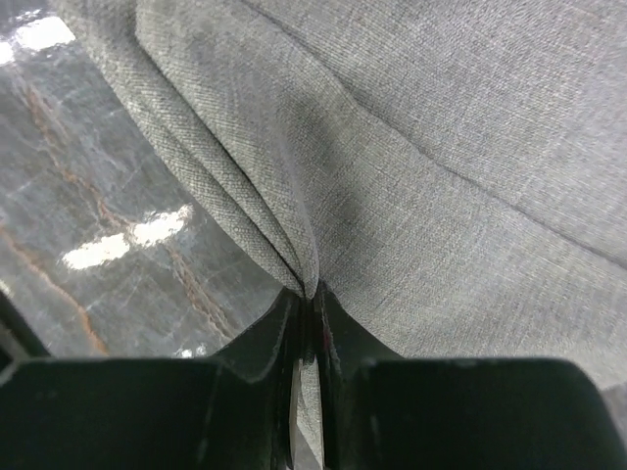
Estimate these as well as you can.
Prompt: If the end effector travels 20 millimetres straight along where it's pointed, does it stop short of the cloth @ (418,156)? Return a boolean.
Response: true

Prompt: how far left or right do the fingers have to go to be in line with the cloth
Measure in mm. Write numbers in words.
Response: right forty-two millimetres

